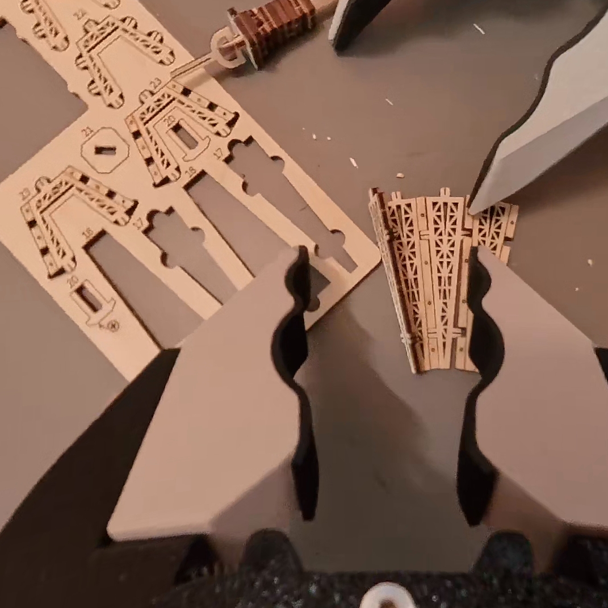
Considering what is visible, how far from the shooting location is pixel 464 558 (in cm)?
14.2

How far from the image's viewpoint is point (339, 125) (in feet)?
0.538

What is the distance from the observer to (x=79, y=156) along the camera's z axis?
0.176 metres

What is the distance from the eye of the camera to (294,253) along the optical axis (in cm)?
12.8

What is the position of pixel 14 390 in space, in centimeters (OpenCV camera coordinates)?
(-9.2, 2.9, 17.3)

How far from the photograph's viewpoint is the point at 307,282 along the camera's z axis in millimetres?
132

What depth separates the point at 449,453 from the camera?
14.6cm

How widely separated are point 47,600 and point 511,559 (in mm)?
56

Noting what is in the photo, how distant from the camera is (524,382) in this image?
0.079 metres

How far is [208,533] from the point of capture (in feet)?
0.214

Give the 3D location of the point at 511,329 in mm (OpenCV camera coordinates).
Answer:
(45, 6, 92)

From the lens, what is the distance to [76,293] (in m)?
0.171

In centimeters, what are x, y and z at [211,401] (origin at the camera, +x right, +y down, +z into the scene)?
(-1.5, 1.7, 8.6)
